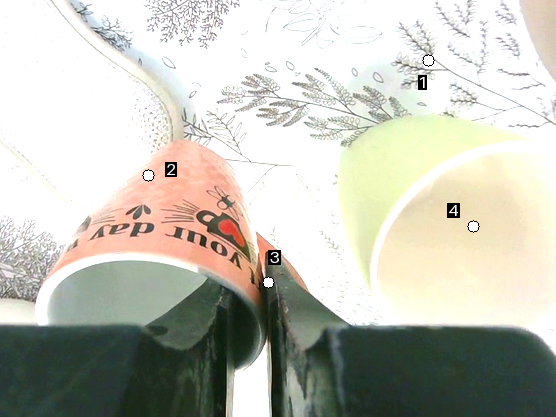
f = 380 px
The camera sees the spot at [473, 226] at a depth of 18 cm.
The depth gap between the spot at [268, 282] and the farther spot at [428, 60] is 9 cm.
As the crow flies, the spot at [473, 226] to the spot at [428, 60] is 9 cm.
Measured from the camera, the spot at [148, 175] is 14 cm away.
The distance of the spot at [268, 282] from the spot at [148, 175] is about 6 cm.
